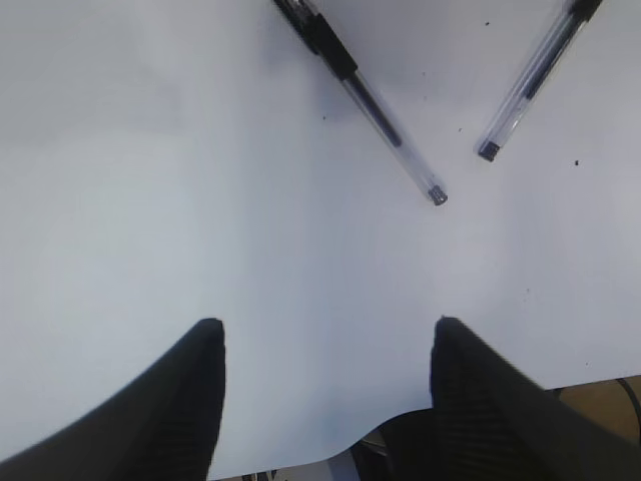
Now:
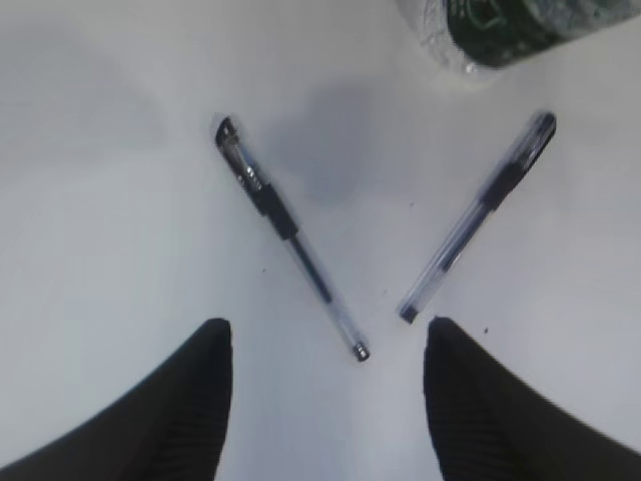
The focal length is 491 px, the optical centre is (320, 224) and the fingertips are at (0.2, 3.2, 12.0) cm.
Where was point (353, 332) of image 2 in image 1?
[428, 176]
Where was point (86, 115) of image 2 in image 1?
out of view
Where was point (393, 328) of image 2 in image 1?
[471, 166]
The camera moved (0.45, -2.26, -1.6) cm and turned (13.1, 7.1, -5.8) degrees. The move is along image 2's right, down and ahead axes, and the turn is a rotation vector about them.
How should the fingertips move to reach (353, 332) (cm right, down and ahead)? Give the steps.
In image 1: (428, 176)
Lens distortion: small
Corrected for the turn = (428, 176) rotated by (-13.1, -7.1, 5.8) degrees = (364, 297)
Parallax in y = 297 - 332 = -35 px
Pixels from centre = 297 - 224 = 73 px
Depth = (focal length * move down - pixels from centre * move ahead) / parallax = (491 * (-2.26) - 73 * (-1.6)) / (-35) = (-1109.66 - (-116.8)) / (-35) = -992.86 / (-35) = 28.4 cm
Right of the camera = (x - centre x) * depth / focal length = (353 - 320) * 28.4 / 491 = 1.9 cm
Down from the camera = (y - centre y) * depth / focal length = (332 - 224) * 28.4 / 491 = 6.2 cm
From the fingertips = (right, down, depth) - fingertips = (1.9, 6.2, 28.4) - (0.2, 3.2, 12.0) = (1.7, 3.0, 16.4) cm
Is that point where the fingertips would close? no
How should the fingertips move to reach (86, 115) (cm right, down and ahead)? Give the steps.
In image 1: out of view, so can't triangulate
Depth ≈ 23.8 cm
Right of the camera ≈ -11.2 cm
Down from the camera ≈ -5.2 cm
From the fingertips = (right, down, depth) - fingertips = (-11.2, -5.2, 23.8) - (0.2, 3.2, 12.0) = (-11.4, -8.4, 11.8) cm
Is that point where the fingertips would close? no
